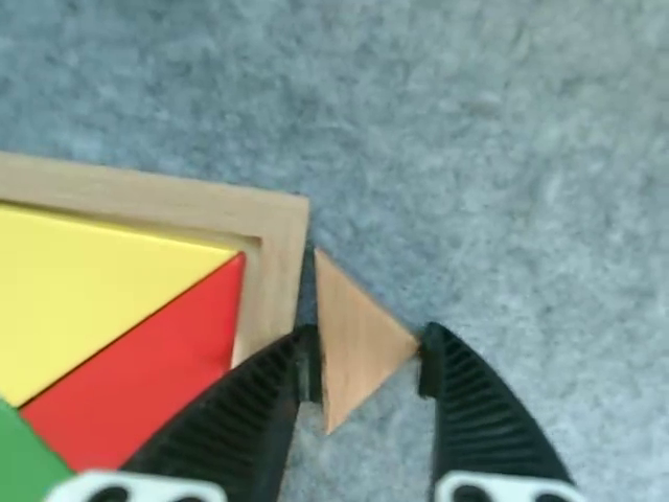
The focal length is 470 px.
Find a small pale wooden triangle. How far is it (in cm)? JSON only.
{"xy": [355, 313], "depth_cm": 11.5}
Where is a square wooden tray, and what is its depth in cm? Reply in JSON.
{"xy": [275, 224], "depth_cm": 10.7}
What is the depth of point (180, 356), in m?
0.114
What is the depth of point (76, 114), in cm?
11.1
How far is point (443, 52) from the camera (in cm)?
10.7
